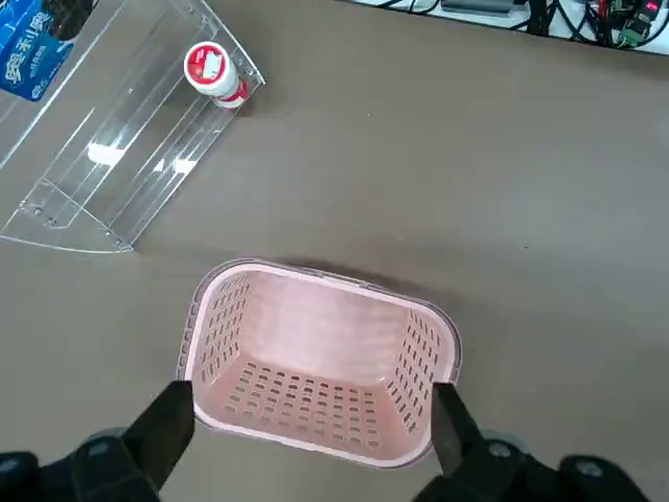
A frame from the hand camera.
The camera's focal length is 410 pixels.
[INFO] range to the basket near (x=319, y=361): 61 cm
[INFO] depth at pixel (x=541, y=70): 58 cm
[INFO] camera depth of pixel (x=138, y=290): 61 cm
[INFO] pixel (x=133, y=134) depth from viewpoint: 58 cm
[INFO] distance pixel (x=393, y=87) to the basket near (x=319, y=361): 42 cm
